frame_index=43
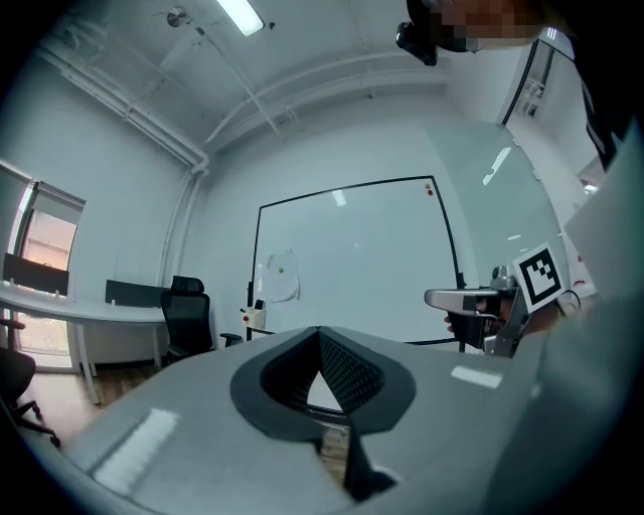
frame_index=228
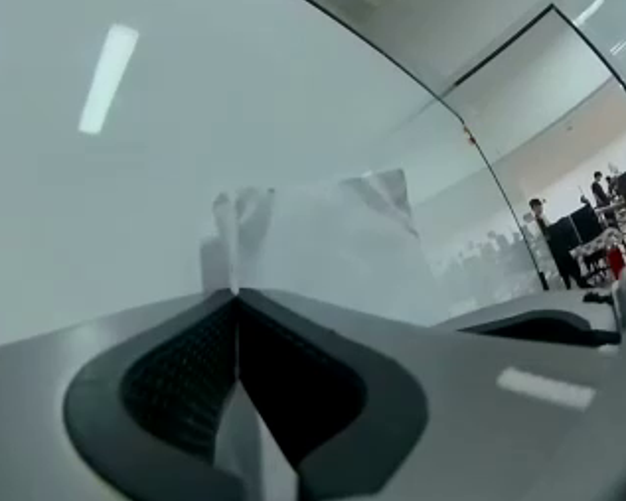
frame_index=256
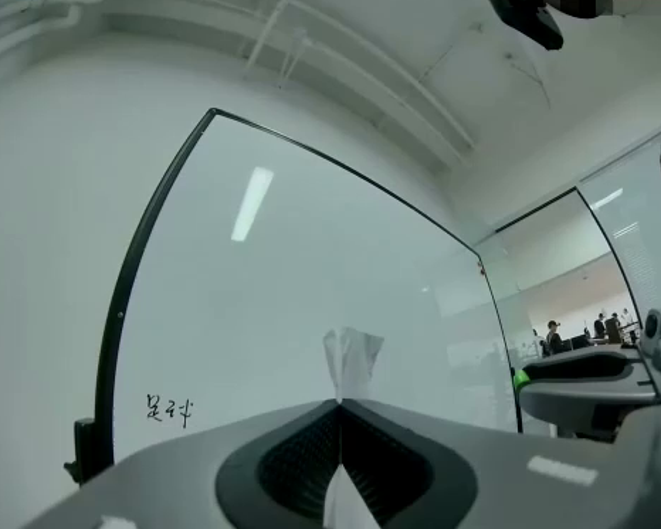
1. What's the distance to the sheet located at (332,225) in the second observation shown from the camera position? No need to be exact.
0.2 m
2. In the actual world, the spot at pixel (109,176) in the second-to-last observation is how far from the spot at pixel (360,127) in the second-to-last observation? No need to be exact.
0.2 m
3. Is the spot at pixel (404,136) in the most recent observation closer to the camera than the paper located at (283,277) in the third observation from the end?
No
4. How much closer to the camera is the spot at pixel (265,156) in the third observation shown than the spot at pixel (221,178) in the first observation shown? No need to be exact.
1.7 m
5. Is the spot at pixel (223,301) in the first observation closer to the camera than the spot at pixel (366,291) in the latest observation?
No
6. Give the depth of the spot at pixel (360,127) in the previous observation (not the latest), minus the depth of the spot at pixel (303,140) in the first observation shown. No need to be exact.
-1.4 m
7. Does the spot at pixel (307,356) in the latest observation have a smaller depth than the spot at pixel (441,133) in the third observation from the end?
Yes
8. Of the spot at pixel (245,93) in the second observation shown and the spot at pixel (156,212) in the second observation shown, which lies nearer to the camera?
The spot at pixel (156,212) in the second observation shown
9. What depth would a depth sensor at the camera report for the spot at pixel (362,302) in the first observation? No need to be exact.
0.7 m
